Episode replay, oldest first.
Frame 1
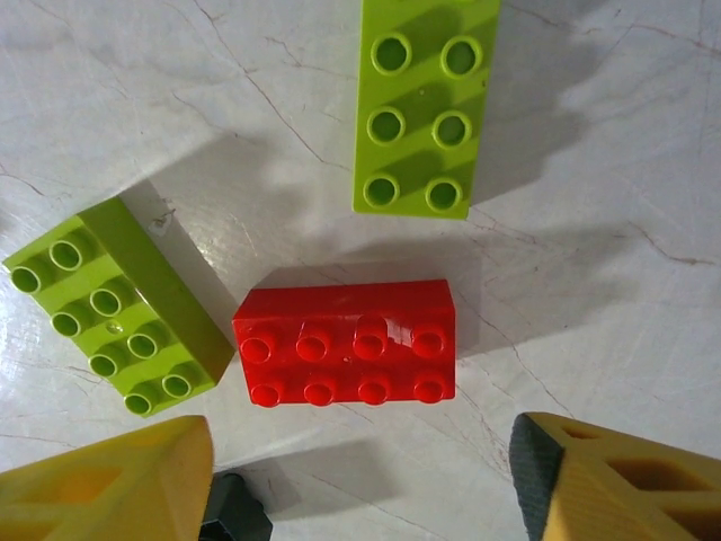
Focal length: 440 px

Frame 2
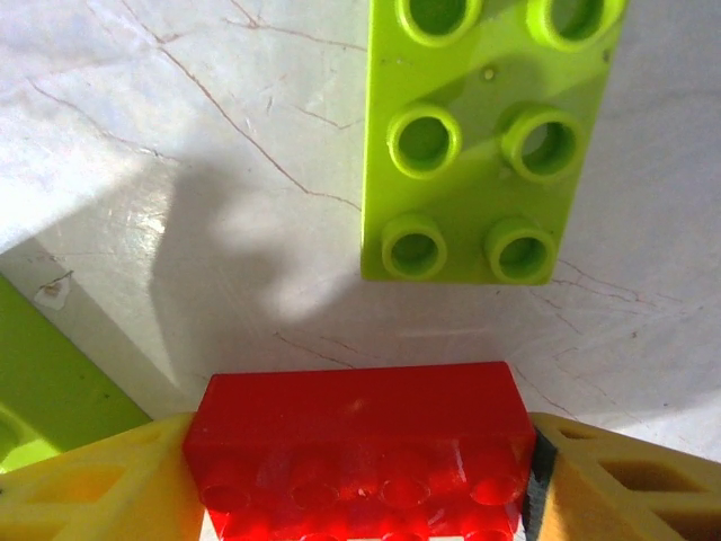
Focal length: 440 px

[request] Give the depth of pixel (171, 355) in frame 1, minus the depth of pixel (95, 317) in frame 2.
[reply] 4.5 cm.
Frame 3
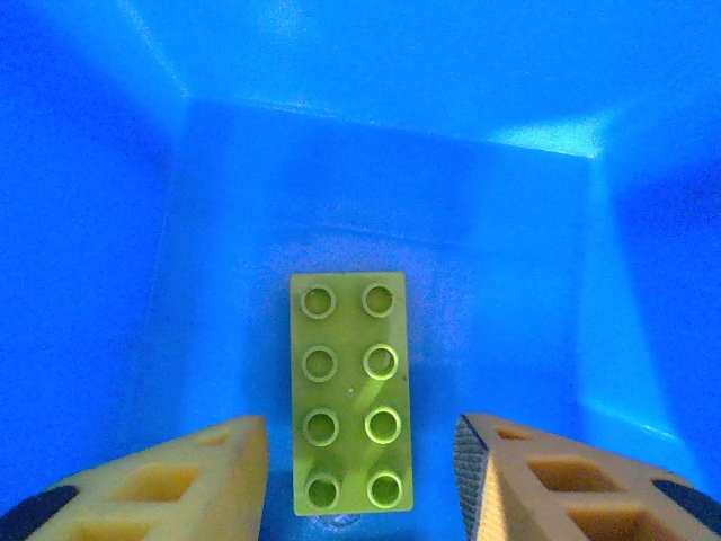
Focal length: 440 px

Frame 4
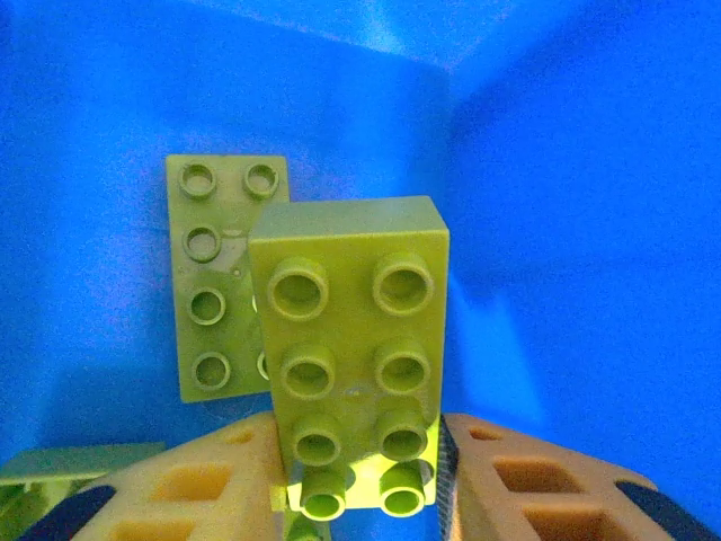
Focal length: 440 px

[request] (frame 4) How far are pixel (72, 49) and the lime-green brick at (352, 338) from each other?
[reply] Around 11.0 cm.
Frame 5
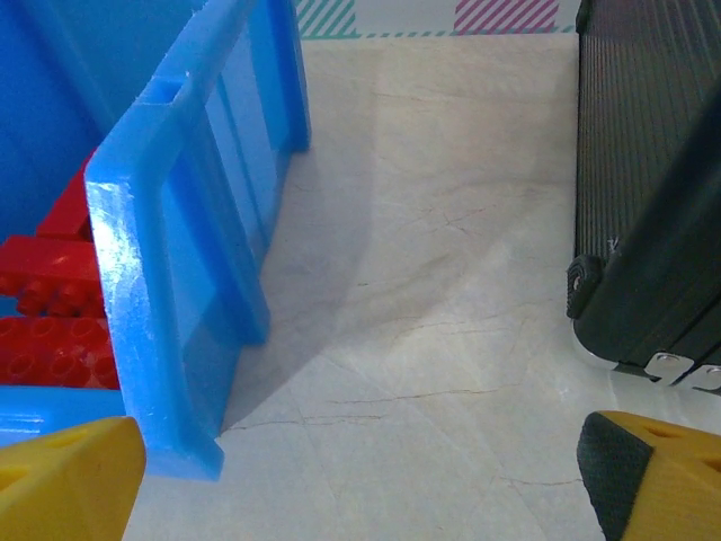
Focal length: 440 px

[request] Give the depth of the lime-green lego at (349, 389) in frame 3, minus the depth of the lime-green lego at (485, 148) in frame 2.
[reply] 5.4 cm.
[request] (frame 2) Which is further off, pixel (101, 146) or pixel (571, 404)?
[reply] Pixel (571, 404).
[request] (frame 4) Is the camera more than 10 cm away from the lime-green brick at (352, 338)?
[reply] No.
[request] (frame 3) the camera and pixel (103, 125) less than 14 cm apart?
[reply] Yes.
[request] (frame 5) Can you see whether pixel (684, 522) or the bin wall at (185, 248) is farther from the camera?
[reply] The bin wall at (185, 248).
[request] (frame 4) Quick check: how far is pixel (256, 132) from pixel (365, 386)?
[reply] Around 8.6 cm.
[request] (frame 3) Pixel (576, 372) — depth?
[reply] Around 13.0 cm.
